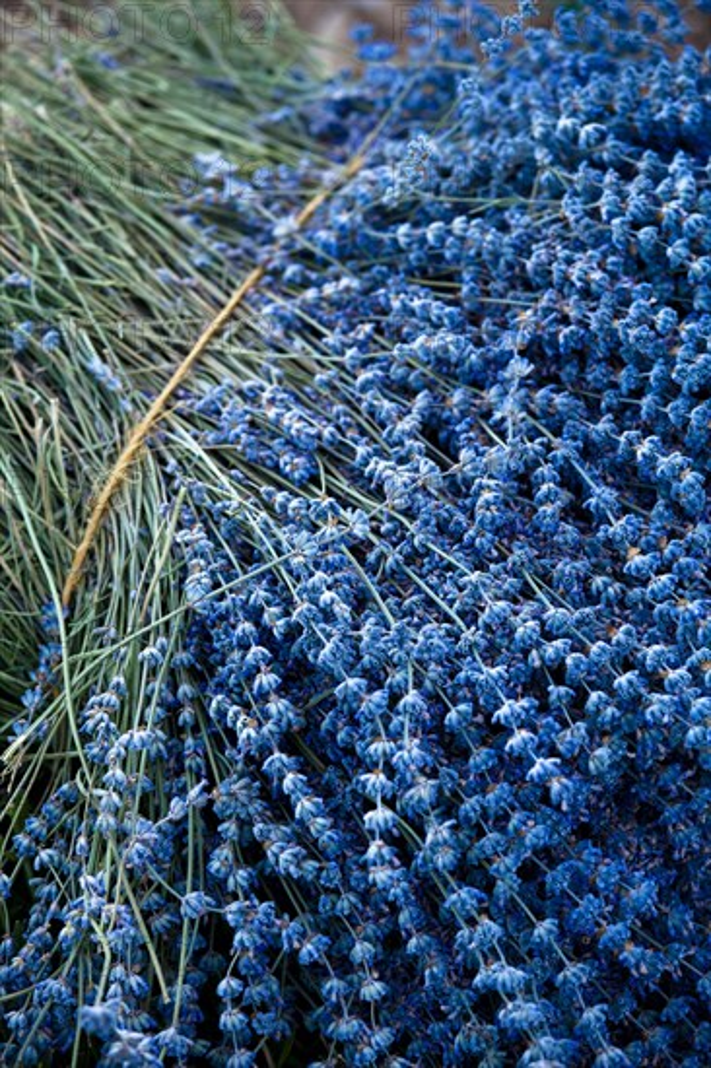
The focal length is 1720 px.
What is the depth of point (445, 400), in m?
0.66
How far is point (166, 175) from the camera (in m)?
0.80
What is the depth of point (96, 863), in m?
0.60
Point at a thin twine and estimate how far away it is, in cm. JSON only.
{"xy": [171, 387], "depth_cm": 69.7}
